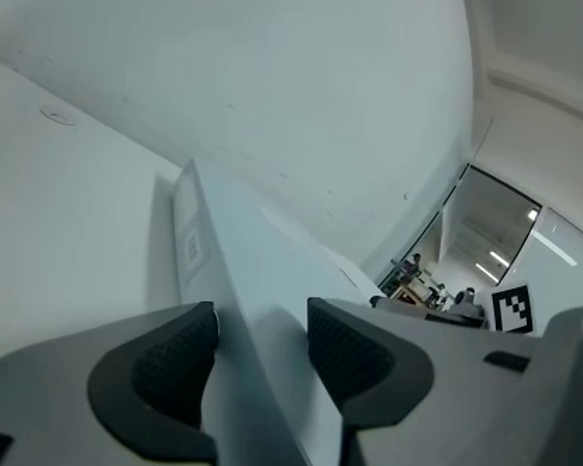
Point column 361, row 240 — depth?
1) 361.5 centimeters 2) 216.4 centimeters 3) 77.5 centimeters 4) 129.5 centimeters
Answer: 4
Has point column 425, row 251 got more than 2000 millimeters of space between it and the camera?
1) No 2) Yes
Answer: 2
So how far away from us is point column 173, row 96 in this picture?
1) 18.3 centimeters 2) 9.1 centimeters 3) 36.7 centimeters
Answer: 3
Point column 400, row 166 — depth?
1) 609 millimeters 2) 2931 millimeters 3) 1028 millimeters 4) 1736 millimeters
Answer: 3
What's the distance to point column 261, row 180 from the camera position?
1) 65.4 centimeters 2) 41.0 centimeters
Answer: 1
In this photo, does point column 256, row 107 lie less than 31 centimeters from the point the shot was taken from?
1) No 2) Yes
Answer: 1
